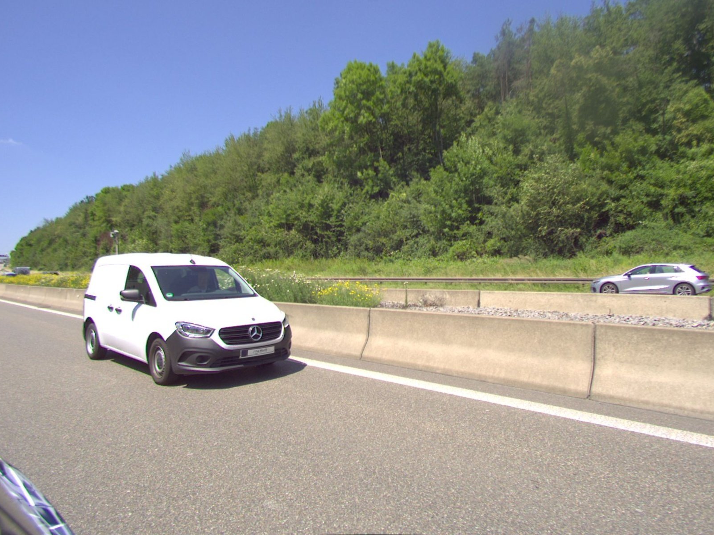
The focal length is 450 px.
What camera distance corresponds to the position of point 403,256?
39.4 metres

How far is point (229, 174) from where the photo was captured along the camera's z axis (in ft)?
220

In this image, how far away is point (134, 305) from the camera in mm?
6852

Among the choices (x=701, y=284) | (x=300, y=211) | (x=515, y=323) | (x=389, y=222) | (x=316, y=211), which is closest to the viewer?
(x=515, y=323)

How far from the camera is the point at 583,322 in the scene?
608 centimetres

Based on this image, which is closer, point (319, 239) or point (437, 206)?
point (437, 206)

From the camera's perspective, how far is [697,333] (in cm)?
432

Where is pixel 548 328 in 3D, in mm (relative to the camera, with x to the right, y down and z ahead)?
(2333, 722, 5343)

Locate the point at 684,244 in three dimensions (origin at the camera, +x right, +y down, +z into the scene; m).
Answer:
(18.97, -1.32, 25.01)

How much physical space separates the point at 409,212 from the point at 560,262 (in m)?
16.4

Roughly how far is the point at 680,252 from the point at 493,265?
10958 millimetres

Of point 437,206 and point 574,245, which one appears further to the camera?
point 437,206

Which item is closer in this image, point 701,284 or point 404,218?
point 701,284

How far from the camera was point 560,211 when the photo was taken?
30.6 m

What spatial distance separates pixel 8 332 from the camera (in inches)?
469

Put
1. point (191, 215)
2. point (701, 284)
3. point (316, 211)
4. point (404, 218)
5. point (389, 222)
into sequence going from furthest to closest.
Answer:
point (191, 215)
point (316, 211)
point (404, 218)
point (389, 222)
point (701, 284)

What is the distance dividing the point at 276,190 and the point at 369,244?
88.5ft

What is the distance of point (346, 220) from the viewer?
44731mm

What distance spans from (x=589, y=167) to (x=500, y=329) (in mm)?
32777

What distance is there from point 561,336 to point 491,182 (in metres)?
34.5

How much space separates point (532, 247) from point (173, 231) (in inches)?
2507

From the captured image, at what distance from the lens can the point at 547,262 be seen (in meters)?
29.6

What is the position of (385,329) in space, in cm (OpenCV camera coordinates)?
(46, 96, 713)
